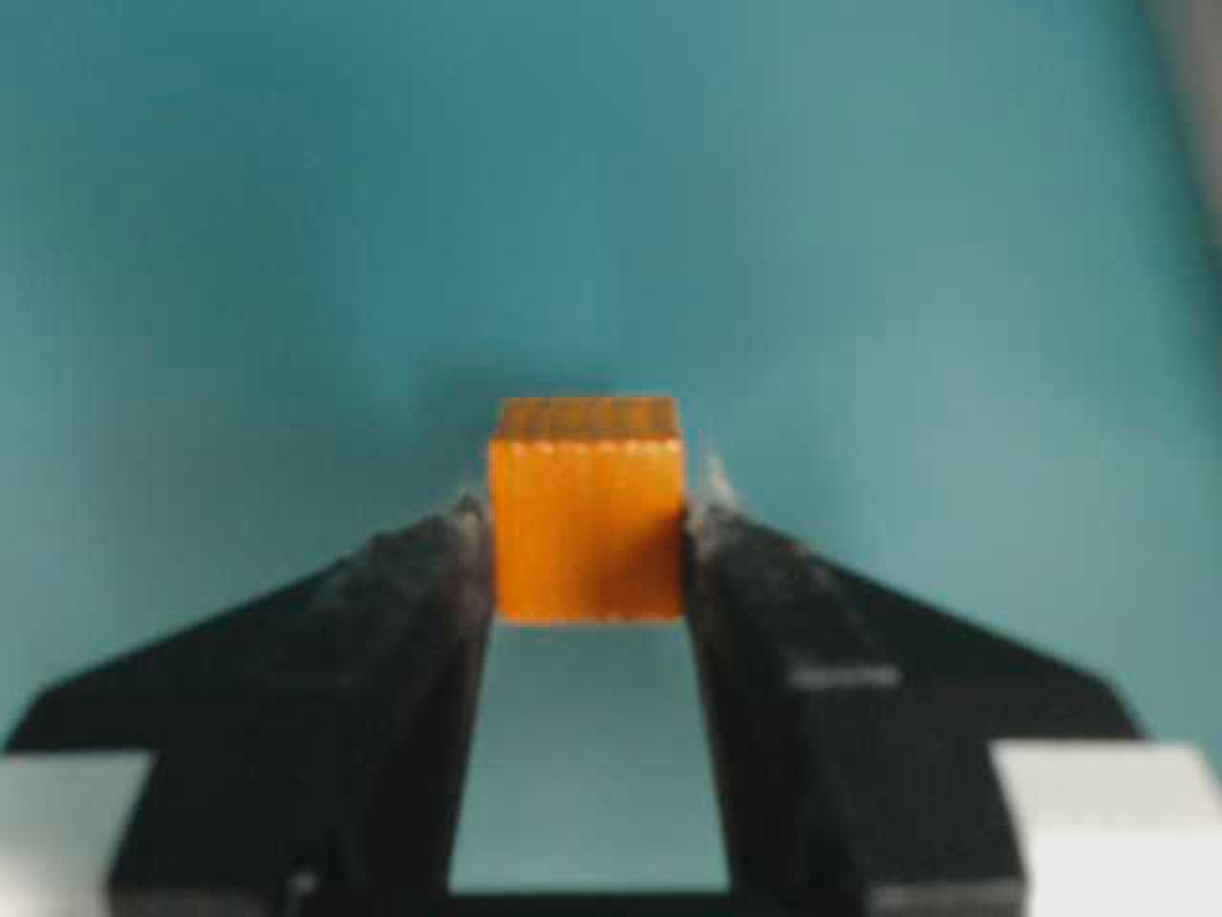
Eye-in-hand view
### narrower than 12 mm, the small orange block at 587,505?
no

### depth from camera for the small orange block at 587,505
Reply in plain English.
The small orange block at 587,505 appears at a camera distance of 5.9 in.

